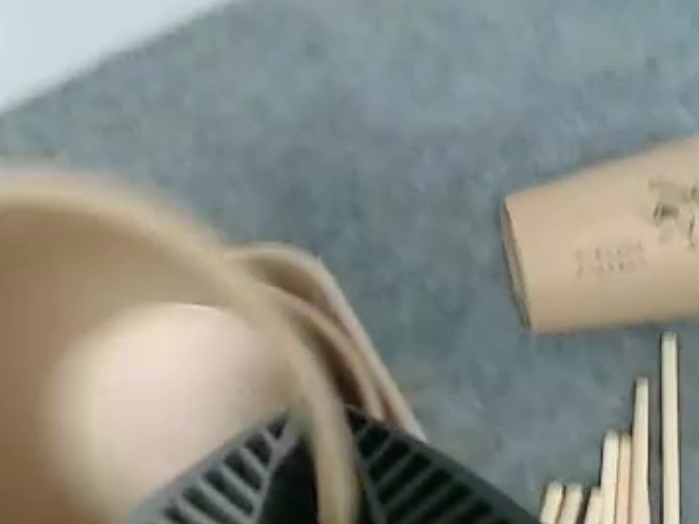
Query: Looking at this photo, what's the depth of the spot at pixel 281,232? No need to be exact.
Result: 29 centimeters
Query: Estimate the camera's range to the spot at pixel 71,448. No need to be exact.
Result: 18 centimeters
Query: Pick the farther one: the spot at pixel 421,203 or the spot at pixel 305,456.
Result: The spot at pixel 421,203
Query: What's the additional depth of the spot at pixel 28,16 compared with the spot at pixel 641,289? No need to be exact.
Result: 6 centimeters
